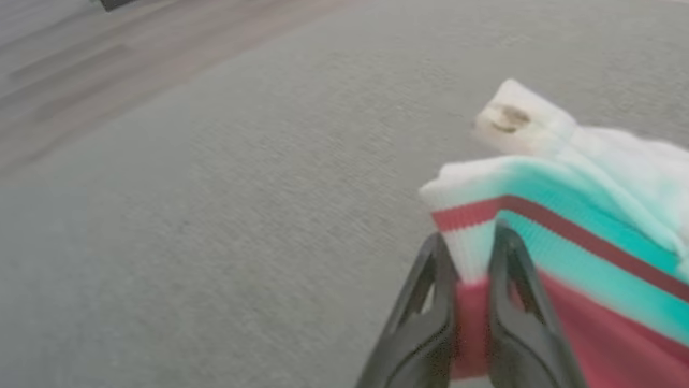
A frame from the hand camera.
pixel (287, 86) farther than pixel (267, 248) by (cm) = 12.4
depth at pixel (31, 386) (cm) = 23.9
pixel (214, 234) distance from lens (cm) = 26.2
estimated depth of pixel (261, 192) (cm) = 27.3
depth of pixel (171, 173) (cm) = 32.2
